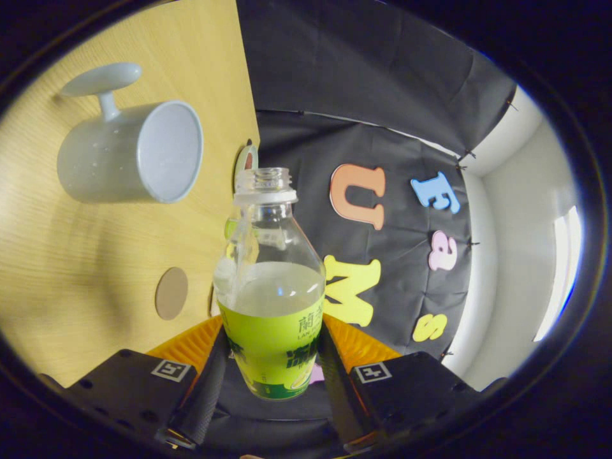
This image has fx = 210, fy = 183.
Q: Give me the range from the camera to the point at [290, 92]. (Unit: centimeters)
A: 75.8 centimetres
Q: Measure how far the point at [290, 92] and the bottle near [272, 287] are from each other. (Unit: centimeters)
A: 101.9 centimetres
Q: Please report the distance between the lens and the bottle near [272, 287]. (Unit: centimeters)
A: 9.5 centimetres
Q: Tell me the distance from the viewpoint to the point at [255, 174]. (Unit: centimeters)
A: 10.1 centimetres
